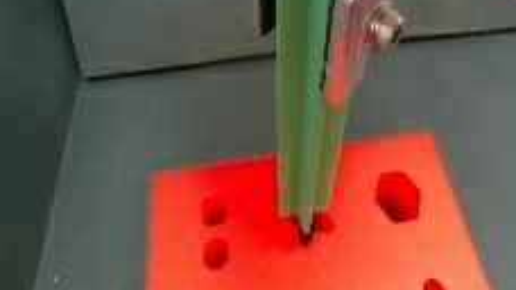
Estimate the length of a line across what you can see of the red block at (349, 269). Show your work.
Physical span ≈ 22.8 cm
Edges: (150, 269), (480, 269)
Span in the image = 480 − 150 = 330 px
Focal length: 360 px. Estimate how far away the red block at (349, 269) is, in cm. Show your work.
Distance = focal length × physical span / span in the image = 360 × 22.8 / 330 = 24.9 cm
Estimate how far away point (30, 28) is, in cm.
32.7
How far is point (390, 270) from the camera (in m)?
0.244
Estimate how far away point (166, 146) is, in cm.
35.0
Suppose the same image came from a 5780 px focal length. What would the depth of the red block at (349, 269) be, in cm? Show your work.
Distance = focal length × physical span / span in the image = 5780 × 22.8 / 330 = 399.3 cm
